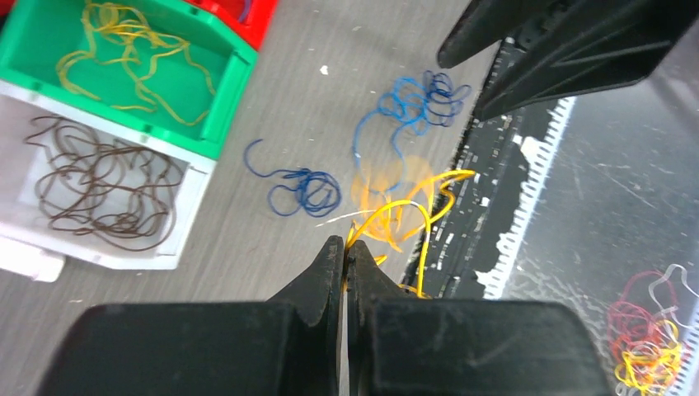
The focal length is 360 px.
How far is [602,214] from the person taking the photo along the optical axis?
1.668 feet

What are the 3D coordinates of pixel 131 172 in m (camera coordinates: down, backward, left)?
(-0.029, -0.375, 0.231)

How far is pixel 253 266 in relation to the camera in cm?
41.3

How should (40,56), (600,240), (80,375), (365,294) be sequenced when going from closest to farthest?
1. (80,375)
2. (365,294)
3. (40,56)
4. (600,240)

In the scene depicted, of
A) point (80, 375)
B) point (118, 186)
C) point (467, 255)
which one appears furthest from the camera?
point (467, 255)

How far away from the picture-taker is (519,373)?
0.100 feet

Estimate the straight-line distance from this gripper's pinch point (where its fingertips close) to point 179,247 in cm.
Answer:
27.4

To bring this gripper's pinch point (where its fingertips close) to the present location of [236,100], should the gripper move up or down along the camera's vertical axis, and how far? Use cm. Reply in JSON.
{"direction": "up", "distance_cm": 12.1}

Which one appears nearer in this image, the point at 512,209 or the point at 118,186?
the point at 118,186

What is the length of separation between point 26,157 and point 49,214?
2.56 inches

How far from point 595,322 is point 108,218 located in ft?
2.127

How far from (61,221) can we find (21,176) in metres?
0.068

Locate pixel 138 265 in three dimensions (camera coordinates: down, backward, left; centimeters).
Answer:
(6.0, -32.8, 19.6)

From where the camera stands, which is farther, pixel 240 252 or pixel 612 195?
pixel 612 195

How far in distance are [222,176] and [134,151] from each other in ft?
0.297

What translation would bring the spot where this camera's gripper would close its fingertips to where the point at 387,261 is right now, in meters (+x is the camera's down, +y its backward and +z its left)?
(0.058, -0.298, -0.051)

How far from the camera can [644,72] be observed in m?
0.164

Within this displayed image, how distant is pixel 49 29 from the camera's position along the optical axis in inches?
12.30

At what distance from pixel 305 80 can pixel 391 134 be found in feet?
0.400

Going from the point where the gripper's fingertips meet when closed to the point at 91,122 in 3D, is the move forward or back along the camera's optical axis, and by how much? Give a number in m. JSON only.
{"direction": "forward", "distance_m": 0.152}

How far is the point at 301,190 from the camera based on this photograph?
1.374ft

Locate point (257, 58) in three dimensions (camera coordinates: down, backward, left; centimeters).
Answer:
(-16.0, -40.2, 10.4)

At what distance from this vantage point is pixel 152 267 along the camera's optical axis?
0.342 m

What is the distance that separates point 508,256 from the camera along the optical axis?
48.0cm

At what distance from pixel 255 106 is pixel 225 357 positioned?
0.402 meters

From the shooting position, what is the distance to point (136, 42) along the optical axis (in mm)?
370

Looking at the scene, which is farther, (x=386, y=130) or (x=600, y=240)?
(x=600, y=240)
